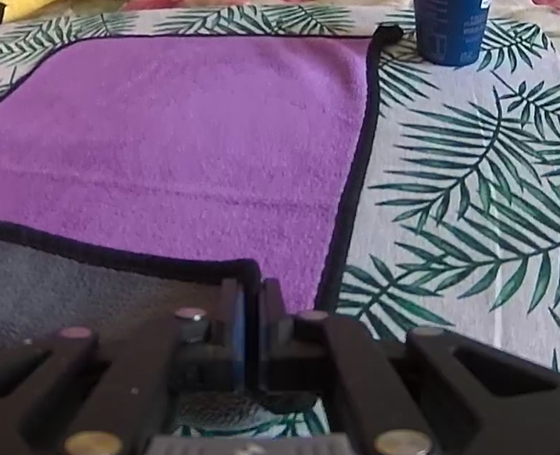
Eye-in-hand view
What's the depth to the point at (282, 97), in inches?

12.4 inches

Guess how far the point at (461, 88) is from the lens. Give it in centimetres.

31.5 centimetres

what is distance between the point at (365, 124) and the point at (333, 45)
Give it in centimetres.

9.5 centimetres

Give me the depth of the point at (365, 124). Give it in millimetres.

288 millimetres

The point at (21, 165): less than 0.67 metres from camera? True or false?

True

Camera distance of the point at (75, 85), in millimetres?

353 millimetres

